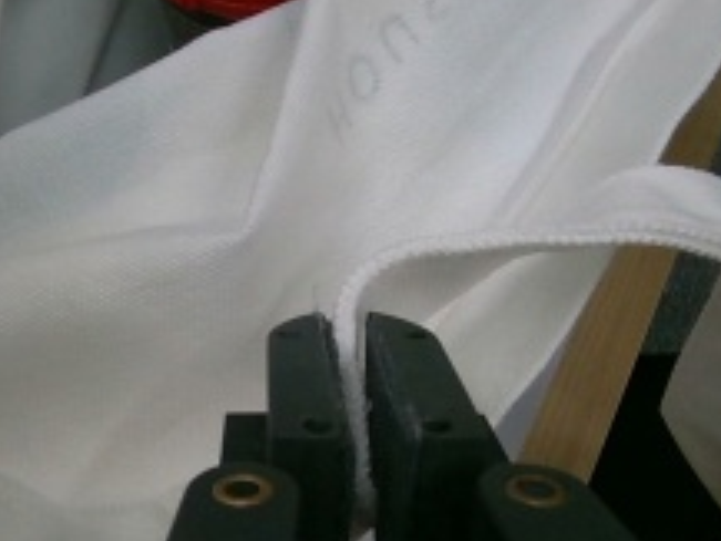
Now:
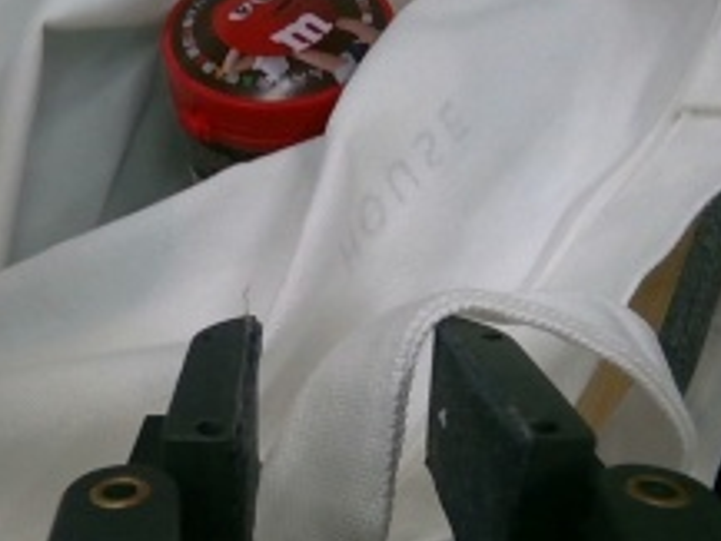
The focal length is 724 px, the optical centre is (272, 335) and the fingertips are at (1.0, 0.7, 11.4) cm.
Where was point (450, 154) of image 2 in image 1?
[455, 4]
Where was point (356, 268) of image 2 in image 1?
[348, 140]
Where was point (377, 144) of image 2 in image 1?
out of view
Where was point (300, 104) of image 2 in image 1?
out of view
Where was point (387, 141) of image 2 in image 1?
out of view
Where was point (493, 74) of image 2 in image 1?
out of view
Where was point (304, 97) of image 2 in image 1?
out of view
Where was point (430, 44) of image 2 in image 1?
out of view
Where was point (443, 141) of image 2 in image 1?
out of view
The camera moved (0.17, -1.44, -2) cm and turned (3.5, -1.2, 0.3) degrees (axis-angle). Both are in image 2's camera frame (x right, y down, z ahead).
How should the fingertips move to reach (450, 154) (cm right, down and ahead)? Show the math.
Match in image 1: (455, 4)
Lens distortion: small
With the camera's turn undone = (455, 4) rotated by (-3.5, 1.2, -0.3) degrees = (465, 54)
Shift in y = 54 - 154 = -100 px
Pixels from centre = 54 - 335 = -281 px
Depth = (focal length · move down - pixels from centre · move ahead) / shift = (724 · (-1.44) - (-281) · (-2)) / (-100) = (-1042.56 - 562) / (-100) = -1604.56 / (-100) = 16.0 cm
Right of the camera = (x - centre x) · depth / focal length = (450 - 272) · 16.0 / 724 = 3.9 cm
Down from the camera = (y - centre y) · depth / focal length = (154 - 335) · 16.0 / 724 = -4.0 cm
Offset = (right, down, depth) - fingertips = (3.9, -4.0, 16.0) - (1.0, 0.7, 11.4) = (2.9, -4.7, 4.6) cm
Between the fingers? no
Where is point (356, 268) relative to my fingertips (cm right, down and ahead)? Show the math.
Match in image 1: (348, 140)
Lens distortion: small
With the camera's turn undone = (348, 140) rotated by (-3.5, 1.2, -0.3) degrees = (361, 186)
Shift in y = 186 - 268 = -82 px
Pixels from centre = 186 - 335 = -149 px
Depth = (focal length · move down - pixels from centre · move ahead) / shift = (724 · (-1.44) - (-149) · (-2)) / (-82) = (-1042.56 - 298) / (-82) = -1340.56 / (-82) = 16.3 cm
Right of the camera = (x - centre x) · depth / focal length = (356 - 272) · 16.3 / 724 = 1.9 cm
Down from the camera = (y - centre y) · depth / focal length = (268 - 335) · 16.3 / 724 = -1.5 cm
Offset = (right, down, depth) - fingertips = (1.9, -1.5, 16.3) - (1.0, 0.7, 11.4) = (0.9, -2.2, 4.9) cm
Between the fingers? no
